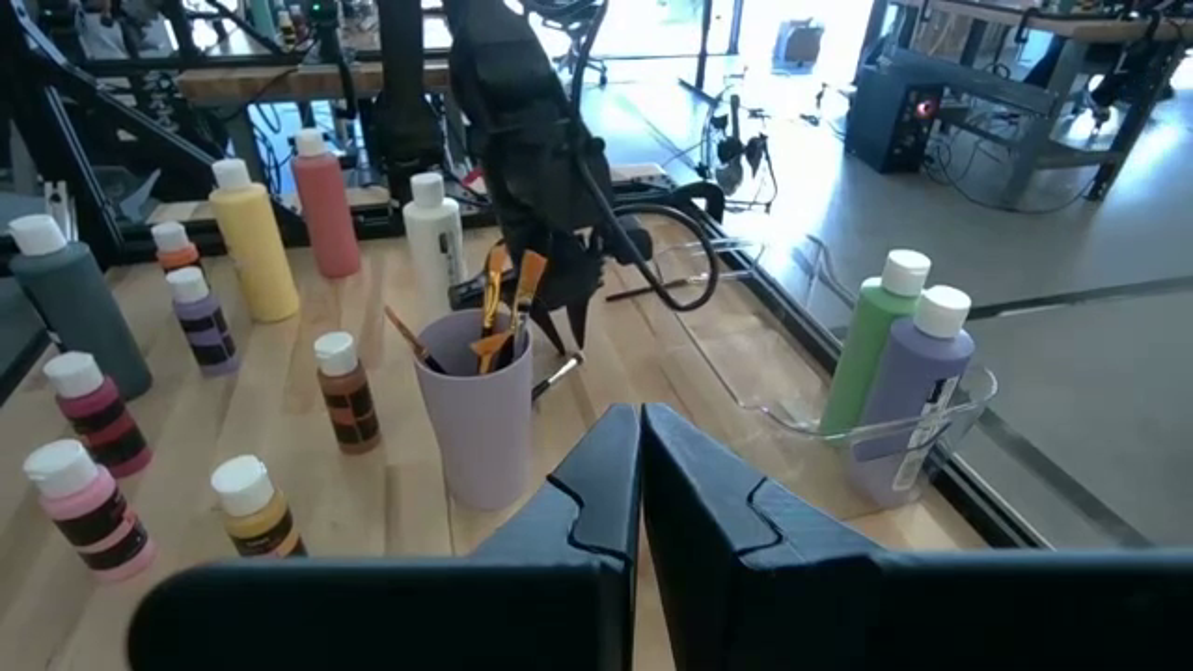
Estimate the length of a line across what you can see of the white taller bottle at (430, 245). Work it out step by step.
True size ~ 4.5 cm
Opposite edges: (411, 249), (460, 239)
Size in pixels = sqrt((460 - 411)**2 + (249 - 239)**2) = 50 px
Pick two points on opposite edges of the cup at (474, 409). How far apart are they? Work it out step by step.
True size ~ 14.3 cm
Opposite edges: (474, 310), (474, 507)
Size in pixels = 507 - 310 = 197 px
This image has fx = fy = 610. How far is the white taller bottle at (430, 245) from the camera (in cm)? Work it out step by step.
Distance from the camera = focal length * true size / size in pixels = 610 * 4.5 / 50 = 54.9 cm
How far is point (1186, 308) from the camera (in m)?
2.193
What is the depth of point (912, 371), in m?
0.377
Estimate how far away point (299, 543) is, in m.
0.372
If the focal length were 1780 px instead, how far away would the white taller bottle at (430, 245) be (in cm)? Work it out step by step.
Distance from the camera = focal length * true size / size in pixels = 1780 * 4.5 / 50 = 160.2 cm
